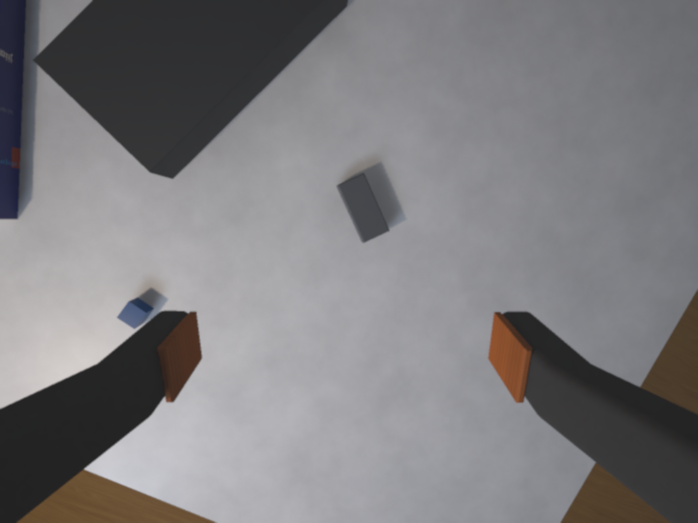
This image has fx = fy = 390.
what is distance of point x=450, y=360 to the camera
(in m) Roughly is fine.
0.39 m.
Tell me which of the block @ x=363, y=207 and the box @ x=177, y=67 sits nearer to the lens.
That would be the box.
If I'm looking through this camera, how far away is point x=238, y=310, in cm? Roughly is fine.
Looks like 36 cm.
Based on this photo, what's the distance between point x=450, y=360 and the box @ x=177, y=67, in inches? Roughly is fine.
I get 14 in.
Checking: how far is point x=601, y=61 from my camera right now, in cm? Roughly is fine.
I'd estimate 37 cm.
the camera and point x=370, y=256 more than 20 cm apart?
yes
